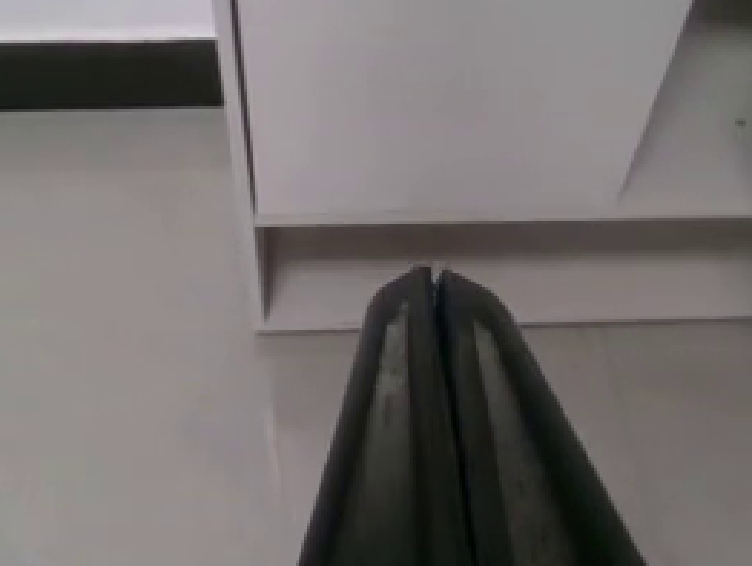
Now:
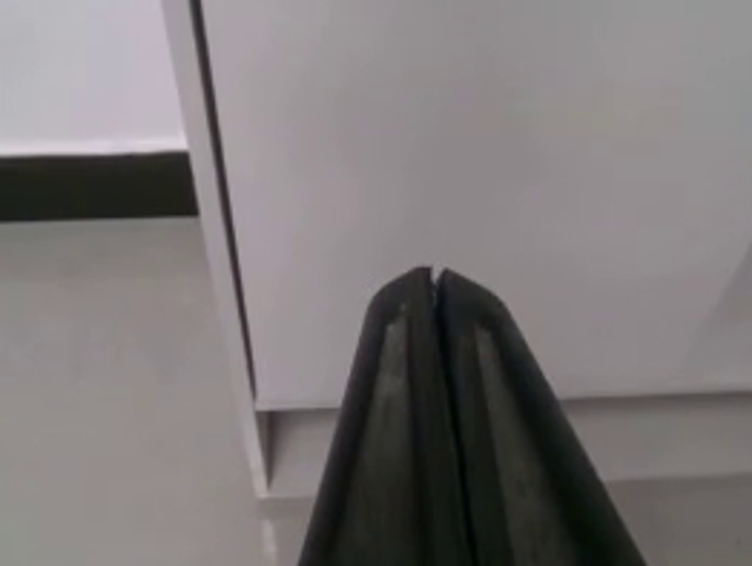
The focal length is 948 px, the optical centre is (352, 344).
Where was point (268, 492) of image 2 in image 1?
[265, 325]
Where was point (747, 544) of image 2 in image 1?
[691, 376]
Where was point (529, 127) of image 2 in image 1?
out of view
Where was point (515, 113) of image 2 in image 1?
out of view
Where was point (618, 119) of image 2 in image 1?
out of view
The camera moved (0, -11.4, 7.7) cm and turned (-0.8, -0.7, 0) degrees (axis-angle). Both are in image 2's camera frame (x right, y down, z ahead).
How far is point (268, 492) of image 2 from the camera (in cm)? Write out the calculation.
Same point in image 1: (265, 325)
Lens distortion: small
Corrected for the turn = (265, 325) rotated by (0.8, 0.7, 0) degrees = (277, 312)
Disparity in y = 312 - 492 = -180 px
Pixels from centre = 312 - 344 = -32 px
Depth = (focal length * move down - pixels from centre * move ahead) / disparity = (948 * (-11.4) - (-32) * 7.7) / (-180) = (-10807.2 - (-246.4)) / (-180) = -10560.8 / (-180) = 58.7 cm
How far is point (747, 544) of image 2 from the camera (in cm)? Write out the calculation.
Same point in image 1: (691, 376)
Lens distortion: small
Corrected for the turn = (691, 376) rotated by (0.8, 0.7, 0) degrees = (704, 363)
Disparity in y = 363 - 544 = -181 px
Pixels from centre = 363 - 344 = 19 px
Depth = (focal length * move down - pixels from centre * move ahead) / disparity = (948 * (-11.4) - 19 * 7.7) / (-181) = (-10807.2 - 146.3) / (-181) = -10953.5 / (-181) = 60.5 cm
